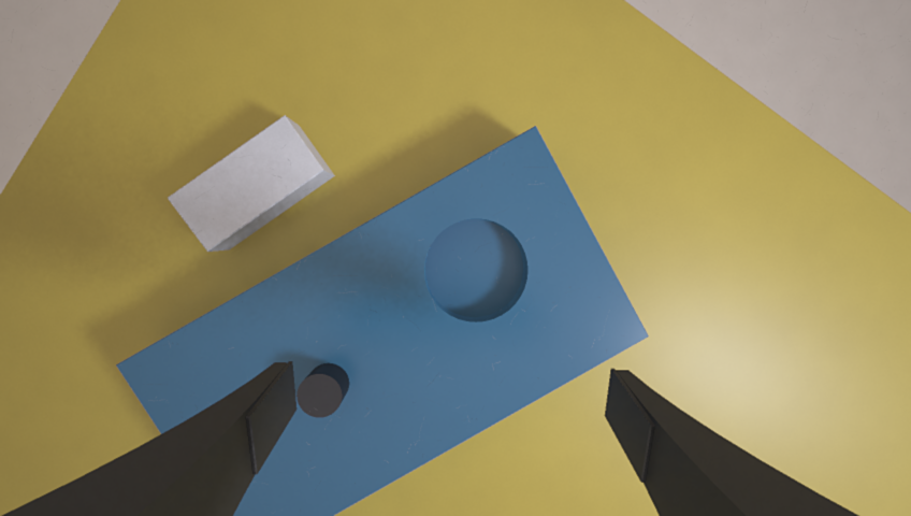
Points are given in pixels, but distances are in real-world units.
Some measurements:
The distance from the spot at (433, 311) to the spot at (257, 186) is 0.093m.
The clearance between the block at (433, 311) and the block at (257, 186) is 0.023m.
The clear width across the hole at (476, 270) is 0.045m.
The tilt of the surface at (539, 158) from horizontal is 0 deg.
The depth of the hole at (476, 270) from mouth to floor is 0.010m.
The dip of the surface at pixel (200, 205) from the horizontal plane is 0 deg.
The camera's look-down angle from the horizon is 86 deg.
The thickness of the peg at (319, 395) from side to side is 0.018m.
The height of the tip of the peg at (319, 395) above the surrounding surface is 0.014m.
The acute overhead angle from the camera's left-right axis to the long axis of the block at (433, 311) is 30 deg.
